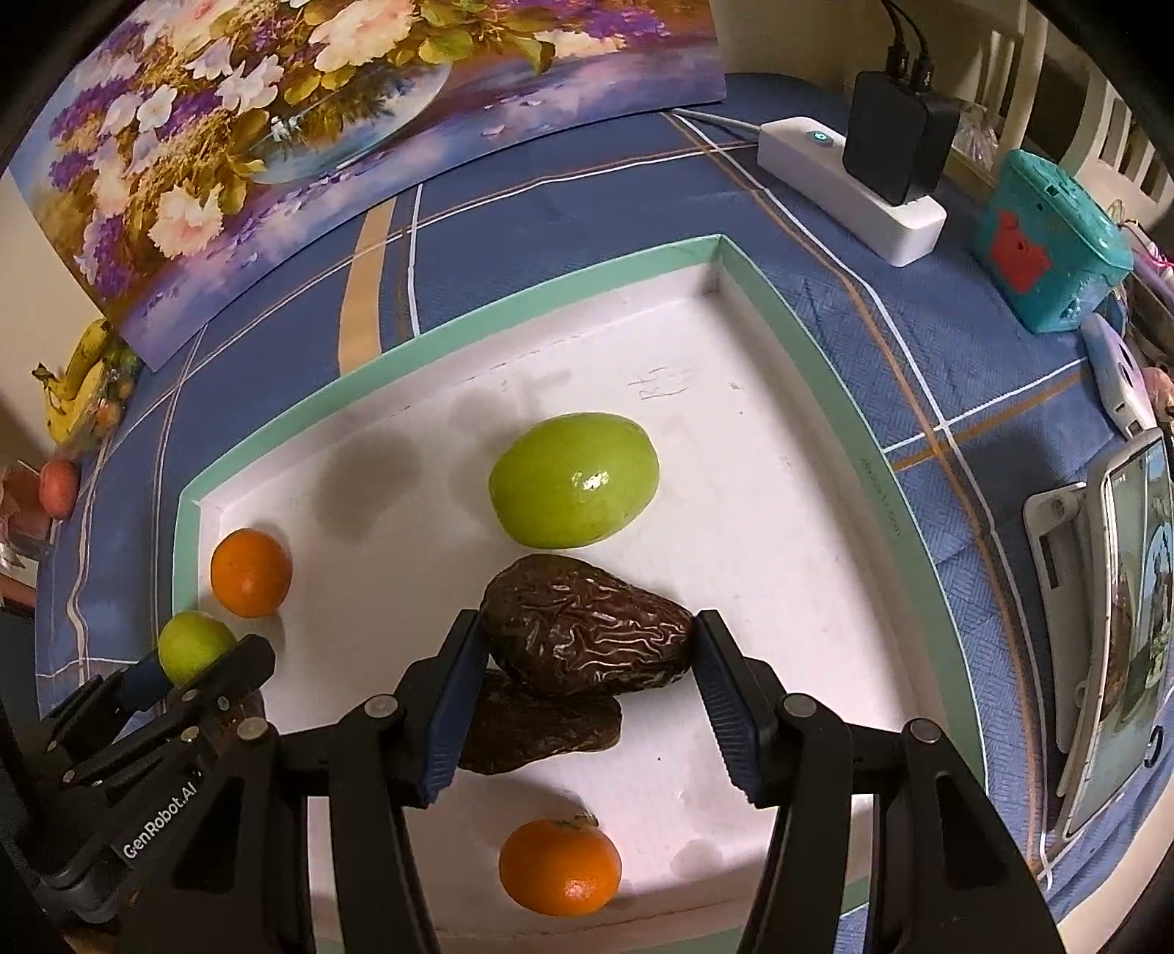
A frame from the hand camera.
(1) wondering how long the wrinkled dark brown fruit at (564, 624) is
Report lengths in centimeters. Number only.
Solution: 5.3
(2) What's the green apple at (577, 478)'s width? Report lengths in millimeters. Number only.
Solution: 49
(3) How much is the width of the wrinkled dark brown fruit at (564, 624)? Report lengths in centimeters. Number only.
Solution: 3.3
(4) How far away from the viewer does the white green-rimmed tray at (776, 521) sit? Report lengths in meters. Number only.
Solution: 0.139
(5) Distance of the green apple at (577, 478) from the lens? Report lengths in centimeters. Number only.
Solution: 12.1
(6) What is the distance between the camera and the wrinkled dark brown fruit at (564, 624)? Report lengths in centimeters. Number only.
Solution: 10.4
